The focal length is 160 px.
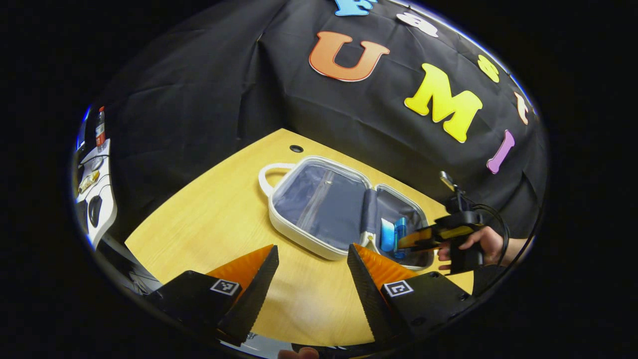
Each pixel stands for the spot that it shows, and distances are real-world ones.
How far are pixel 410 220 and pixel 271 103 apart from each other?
735 mm

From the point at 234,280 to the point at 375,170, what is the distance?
673 mm

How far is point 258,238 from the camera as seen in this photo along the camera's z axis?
257 mm

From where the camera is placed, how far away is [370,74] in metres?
0.444

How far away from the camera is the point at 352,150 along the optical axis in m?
0.650

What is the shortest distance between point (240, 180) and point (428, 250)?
45.5cm

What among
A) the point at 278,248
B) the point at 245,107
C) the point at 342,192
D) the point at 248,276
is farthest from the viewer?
the point at 245,107

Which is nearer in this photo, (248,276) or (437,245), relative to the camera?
(248,276)

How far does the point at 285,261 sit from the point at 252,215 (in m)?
0.120

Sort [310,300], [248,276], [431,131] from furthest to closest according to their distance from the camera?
[431,131] > [310,300] > [248,276]

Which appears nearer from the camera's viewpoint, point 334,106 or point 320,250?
point 320,250

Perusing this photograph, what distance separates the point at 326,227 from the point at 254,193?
17.6 centimetres

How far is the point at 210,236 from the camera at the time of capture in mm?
215

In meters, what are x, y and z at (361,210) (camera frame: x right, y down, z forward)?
(0.102, 0.078, 0.356)

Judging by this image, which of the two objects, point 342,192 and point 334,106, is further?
point 334,106

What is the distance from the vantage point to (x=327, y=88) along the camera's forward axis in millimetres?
515

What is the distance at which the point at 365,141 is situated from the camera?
24.05 inches

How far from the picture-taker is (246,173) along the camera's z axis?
0.365 m

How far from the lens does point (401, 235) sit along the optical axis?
0.330 meters

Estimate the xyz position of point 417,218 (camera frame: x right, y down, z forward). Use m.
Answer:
(0.306, 0.128, 0.403)

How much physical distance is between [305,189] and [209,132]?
1.844ft

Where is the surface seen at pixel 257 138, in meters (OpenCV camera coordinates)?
(-0.293, -0.236, 0.698)

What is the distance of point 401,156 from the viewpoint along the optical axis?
0.602 m
